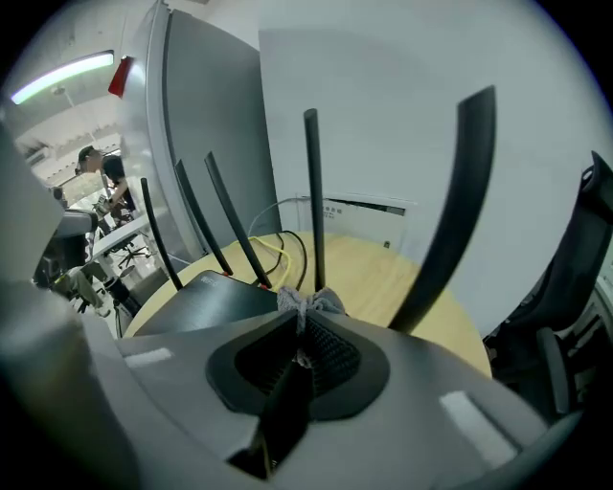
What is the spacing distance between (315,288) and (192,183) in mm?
414

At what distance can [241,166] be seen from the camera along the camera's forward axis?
0.472 metres

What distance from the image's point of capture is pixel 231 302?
0.161m

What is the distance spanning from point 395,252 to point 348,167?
22.4 centimetres

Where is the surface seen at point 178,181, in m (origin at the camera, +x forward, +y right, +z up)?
(0.276, -0.323, 0.153)

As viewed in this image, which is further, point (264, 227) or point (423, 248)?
point (264, 227)

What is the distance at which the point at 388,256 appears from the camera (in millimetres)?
284

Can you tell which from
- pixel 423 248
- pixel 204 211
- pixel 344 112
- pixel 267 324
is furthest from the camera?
pixel 204 211

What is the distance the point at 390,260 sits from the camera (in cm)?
27.0

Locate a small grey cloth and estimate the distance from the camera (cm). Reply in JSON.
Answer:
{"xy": [308, 302], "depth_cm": 11.7}

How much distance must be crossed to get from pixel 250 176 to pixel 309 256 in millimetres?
436

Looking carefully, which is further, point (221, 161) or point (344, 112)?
point (221, 161)

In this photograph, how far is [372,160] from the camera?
0.903 feet

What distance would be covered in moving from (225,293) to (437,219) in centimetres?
41.8

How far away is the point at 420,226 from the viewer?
280 mm

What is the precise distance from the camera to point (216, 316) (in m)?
0.144

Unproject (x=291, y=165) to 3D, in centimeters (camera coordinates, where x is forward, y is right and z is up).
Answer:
(39.2, -4.5, 22.5)

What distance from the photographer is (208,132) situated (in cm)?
31.0
